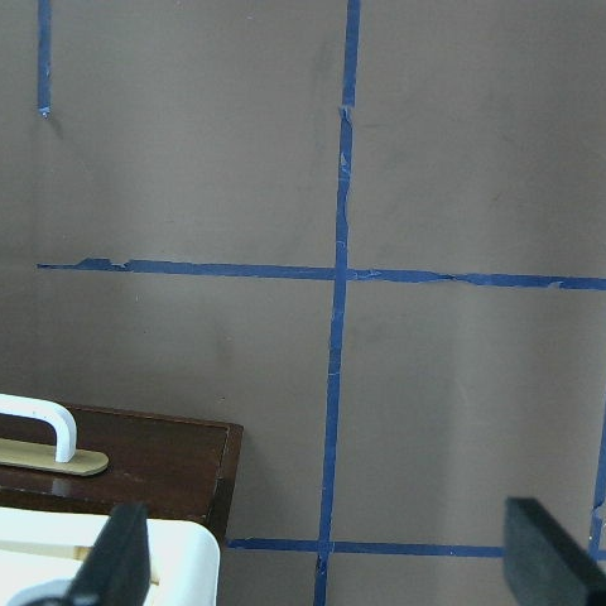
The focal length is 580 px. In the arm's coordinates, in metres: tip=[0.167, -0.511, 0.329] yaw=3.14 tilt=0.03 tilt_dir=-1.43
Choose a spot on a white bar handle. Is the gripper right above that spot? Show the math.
White bar handle: pixel (46, 410)
Spot straight below the gripper: (295, 349)
Gap right in the picture ≈ -0.147 m
Gap up in the picture ≈ -0.011 m
Picture right, in the arm's axes = (cos(yaw), sin(yaw)) = (cos(3.14), sin(3.14)) = (-1.000, 0.002)
Picture up, in the arm's axes = (-sin(yaw), cos(yaw)) = (-0.002, -1.000)
Move = gap right * picture right + gap up * picture up = -0.147 * (-1.000, 0.002) + (-0.011) * (-0.002, -1.000) = (0.147, 0.011) m
Target = tip + move = (0.167, -0.511) + (0.147, 0.011) = (0.314, -0.500) m
Distance to move = sqrt(0.147^2 + 0.011^2) = 0.147 m
Lined up (within 0.02 m)? 0.147 >= 0.02, so no
